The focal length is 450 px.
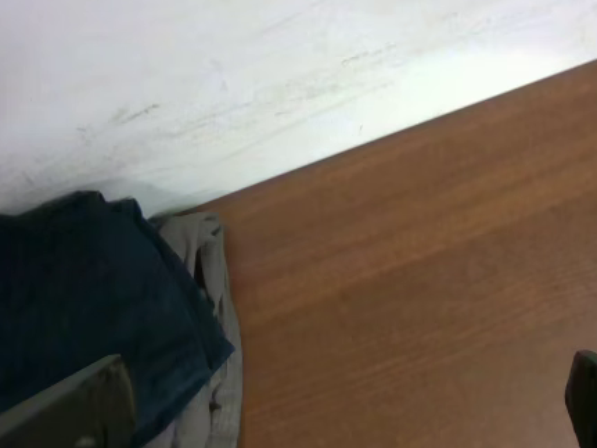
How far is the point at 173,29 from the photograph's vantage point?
1.022 ft

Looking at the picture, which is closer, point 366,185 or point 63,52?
point 63,52

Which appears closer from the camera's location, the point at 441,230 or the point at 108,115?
the point at 108,115

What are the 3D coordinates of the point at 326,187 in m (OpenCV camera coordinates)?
(0.032, -0.041, 0.509)

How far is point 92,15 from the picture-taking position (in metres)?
0.29

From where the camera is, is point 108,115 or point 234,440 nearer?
point 108,115

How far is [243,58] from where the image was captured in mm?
351

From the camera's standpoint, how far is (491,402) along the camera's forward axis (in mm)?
400

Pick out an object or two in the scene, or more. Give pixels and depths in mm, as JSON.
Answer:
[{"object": "navy cloth", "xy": [33, 301], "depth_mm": 432}]

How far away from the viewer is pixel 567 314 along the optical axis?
1.358 feet

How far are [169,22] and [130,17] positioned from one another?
0.077 ft

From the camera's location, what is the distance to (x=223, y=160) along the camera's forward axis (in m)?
0.46

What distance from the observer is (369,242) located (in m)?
0.48

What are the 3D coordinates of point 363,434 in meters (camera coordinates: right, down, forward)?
(0.061, 0.195, 0.412)

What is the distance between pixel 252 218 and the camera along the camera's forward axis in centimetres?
51.1

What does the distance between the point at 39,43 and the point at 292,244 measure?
0.931ft

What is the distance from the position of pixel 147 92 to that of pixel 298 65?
12.0cm

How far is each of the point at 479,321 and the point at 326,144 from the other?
24.6 cm
